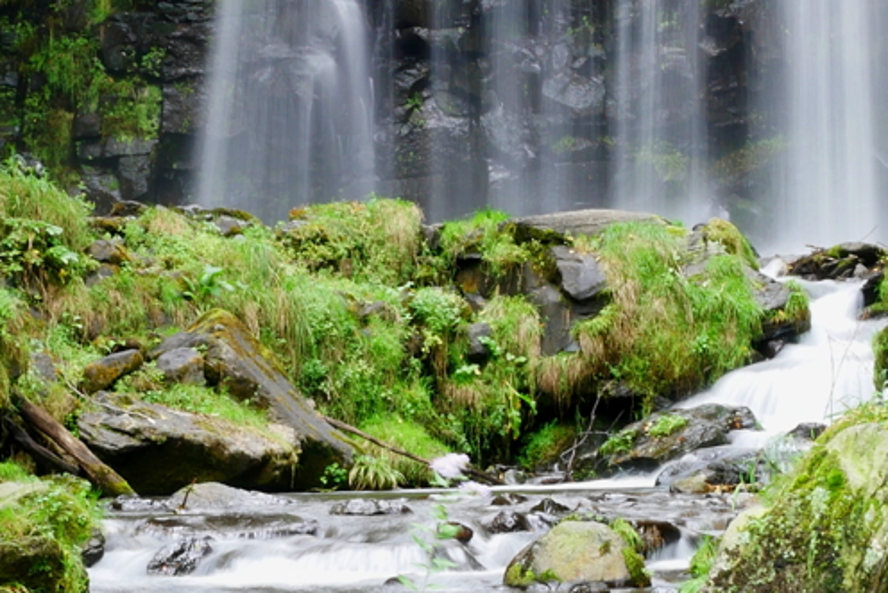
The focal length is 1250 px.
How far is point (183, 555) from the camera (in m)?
6.707
